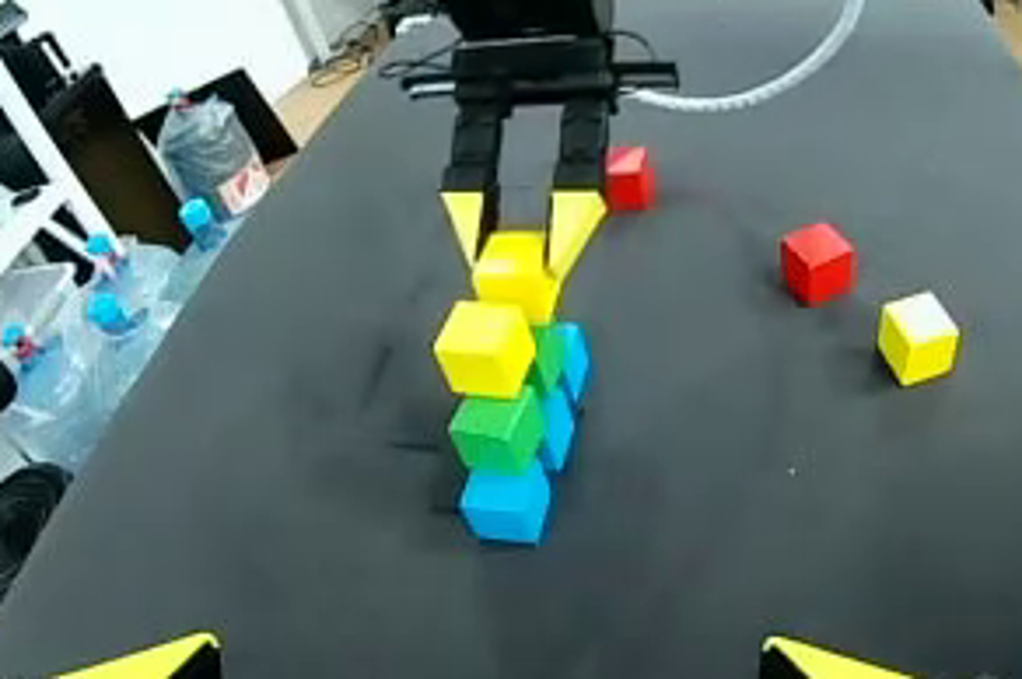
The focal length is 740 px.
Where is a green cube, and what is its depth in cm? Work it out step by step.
Location: (495, 432)
Edge pixels: (453, 428), (544, 428)
Size in the image = 544 - 453 = 91 px
Real size ≈ 4.0 cm
Depth = focal length · real size / size in the image = 740 · 4.0 / 91 = 32.5 cm
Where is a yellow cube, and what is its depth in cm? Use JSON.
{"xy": [915, 327], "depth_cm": 31.2}
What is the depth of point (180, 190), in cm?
206.0
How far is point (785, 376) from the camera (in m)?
0.357
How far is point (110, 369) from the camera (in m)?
1.242
